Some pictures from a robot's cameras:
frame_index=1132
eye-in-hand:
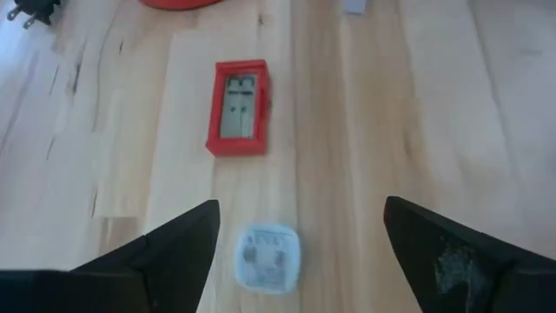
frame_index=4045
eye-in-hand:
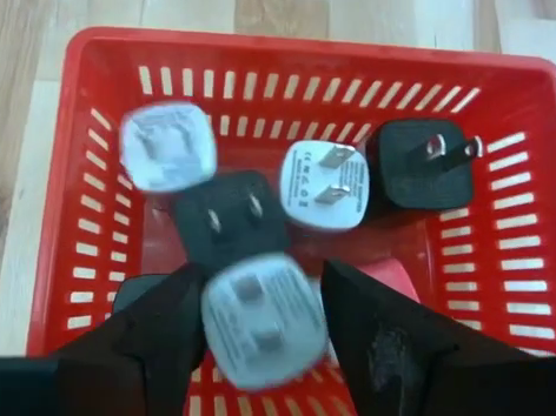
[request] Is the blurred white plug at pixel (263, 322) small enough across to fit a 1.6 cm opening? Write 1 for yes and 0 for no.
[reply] 0
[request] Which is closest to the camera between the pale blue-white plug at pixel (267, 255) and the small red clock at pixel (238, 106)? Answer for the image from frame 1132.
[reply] The pale blue-white plug, it seems.
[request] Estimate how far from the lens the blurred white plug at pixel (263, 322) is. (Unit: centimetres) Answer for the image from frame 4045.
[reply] The blurred white plug at pixel (263, 322) sits about 9.2 cm away.
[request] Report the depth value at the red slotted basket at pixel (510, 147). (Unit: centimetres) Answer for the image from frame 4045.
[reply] The depth is 12.9 cm.
